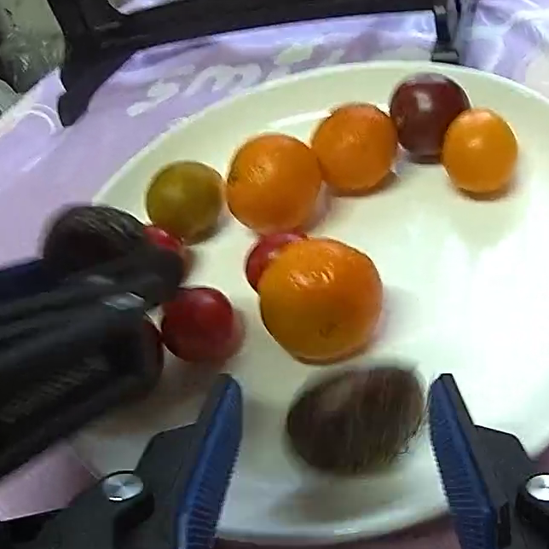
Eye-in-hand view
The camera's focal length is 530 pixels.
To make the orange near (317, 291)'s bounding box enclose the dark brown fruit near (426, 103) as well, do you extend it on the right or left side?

Right

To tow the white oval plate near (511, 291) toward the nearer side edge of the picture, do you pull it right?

Yes

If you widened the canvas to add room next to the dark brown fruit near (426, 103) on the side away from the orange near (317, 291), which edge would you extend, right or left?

Right

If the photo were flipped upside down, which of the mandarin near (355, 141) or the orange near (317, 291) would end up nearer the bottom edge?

The mandarin

